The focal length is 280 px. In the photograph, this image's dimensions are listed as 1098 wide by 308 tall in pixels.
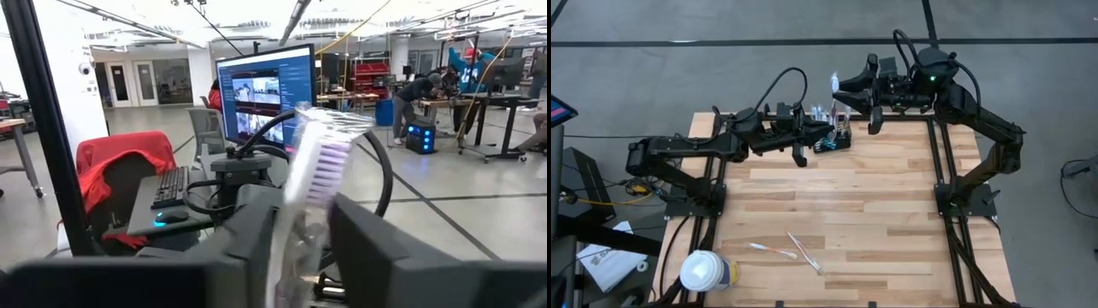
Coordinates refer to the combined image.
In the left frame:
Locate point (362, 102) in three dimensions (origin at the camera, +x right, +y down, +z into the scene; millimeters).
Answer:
(1961, -1153, 6087)

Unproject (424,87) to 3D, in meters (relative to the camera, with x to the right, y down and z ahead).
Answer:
(2.598, -1.154, 4.752)

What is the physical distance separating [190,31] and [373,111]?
4.172 m

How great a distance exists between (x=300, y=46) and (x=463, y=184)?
3.440 metres

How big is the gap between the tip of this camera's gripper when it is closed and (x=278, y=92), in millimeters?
982

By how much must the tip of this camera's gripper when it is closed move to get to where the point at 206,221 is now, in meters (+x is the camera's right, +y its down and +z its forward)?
(-0.270, 0.241, 0.962)

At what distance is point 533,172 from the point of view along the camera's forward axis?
12.012 ft

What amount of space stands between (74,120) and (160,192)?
10.169 feet

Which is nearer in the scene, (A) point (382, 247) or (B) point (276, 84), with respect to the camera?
(A) point (382, 247)

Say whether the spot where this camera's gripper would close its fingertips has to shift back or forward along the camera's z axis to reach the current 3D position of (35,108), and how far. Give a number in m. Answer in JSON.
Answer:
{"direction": "forward", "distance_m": 0.398}

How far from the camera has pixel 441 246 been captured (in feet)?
7.593

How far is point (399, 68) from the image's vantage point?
571.5 cm

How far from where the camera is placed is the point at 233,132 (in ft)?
4.702

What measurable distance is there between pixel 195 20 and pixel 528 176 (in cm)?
566.0

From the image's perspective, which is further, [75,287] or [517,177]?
[517,177]

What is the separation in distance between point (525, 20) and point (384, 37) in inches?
86.21

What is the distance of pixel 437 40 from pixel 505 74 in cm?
178.8

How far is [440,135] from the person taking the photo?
191.99 inches

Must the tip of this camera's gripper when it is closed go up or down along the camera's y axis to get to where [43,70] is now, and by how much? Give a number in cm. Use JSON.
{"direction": "up", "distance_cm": 17.2}

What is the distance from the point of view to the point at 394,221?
8.847ft

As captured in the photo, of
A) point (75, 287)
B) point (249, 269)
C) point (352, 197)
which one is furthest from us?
point (352, 197)

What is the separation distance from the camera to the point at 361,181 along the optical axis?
3.602 metres

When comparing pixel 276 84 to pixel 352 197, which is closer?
pixel 276 84

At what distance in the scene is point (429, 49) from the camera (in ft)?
17.666

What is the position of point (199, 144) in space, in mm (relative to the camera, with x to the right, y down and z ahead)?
(-759, -109, 2848)

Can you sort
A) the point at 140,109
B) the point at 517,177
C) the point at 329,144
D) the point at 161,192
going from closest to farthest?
1. the point at 329,144
2. the point at 161,192
3. the point at 517,177
4. the point at 140,109

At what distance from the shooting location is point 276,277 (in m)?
0.103
